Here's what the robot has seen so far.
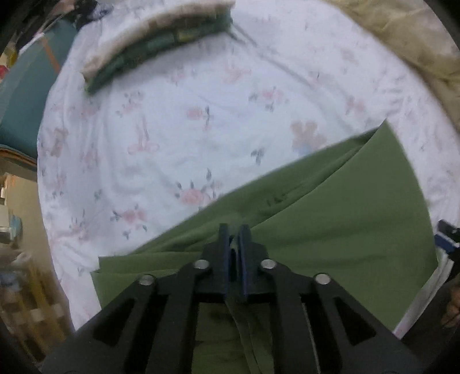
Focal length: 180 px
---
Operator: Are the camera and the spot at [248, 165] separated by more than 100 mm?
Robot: yes
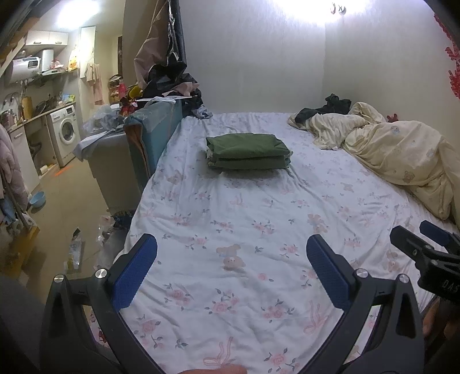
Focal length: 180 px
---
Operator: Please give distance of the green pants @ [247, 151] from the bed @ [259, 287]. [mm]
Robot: 399 mm
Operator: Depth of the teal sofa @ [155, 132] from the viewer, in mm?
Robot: 555 mm
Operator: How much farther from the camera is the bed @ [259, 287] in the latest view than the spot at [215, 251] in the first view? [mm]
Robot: 179 mm
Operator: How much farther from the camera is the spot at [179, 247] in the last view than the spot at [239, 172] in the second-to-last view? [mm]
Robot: 136 mm
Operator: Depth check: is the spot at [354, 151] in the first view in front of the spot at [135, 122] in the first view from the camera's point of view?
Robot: yes
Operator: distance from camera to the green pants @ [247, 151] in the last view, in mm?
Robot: 549 mm
